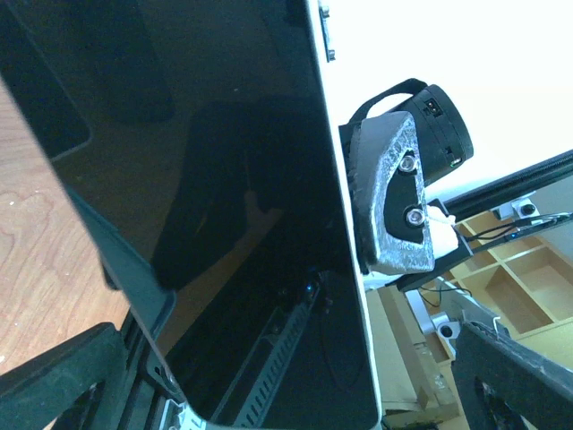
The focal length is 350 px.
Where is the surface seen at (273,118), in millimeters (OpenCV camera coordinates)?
(-2, -20, 73)

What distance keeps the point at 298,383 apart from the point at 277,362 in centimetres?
1.1

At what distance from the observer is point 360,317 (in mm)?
95

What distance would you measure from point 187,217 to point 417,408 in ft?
11.81

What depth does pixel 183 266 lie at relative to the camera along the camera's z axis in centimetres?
9.6

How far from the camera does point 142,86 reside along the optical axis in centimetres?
7.3

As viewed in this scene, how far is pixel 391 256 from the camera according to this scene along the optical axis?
9.7 centimetres

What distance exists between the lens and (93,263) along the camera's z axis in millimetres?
357

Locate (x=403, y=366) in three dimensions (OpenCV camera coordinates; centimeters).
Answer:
(115.8, 145.8, 336.7)

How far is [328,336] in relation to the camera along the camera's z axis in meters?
0.10

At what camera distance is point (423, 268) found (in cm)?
12.8

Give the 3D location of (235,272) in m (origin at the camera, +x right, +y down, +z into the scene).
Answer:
(-0.013, 0.015, 0.094)

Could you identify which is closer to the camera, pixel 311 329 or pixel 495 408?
pixel 495 408

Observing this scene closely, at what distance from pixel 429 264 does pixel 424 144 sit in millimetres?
103

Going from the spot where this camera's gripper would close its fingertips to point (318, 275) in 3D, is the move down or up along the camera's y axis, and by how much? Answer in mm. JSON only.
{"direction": "up", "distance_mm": 20}

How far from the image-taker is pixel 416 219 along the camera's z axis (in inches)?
5.38

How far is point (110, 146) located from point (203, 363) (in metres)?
0.07

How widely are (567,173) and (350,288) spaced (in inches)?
32.14

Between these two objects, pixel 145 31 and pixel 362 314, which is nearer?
pixel 145 31

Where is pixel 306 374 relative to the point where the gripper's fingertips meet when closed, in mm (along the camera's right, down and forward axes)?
(6, 14, 13)

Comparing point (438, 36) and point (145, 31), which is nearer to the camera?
point (145, 31)

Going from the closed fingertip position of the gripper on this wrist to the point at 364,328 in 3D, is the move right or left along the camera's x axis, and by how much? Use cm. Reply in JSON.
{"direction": "right", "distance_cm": 2.1}

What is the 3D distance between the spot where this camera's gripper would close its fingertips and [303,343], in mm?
9

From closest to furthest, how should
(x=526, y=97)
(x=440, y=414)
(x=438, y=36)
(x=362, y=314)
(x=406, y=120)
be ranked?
1. (x=362, y=314)
2. (x=406, y=120)
3. (x=438, y=36)
4. (x=526, y=97)
5. (x=440, y=414)

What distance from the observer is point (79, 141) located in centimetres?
8.1

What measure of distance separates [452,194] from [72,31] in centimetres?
77.7

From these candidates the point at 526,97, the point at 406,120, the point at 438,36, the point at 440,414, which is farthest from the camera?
the point at 440,414
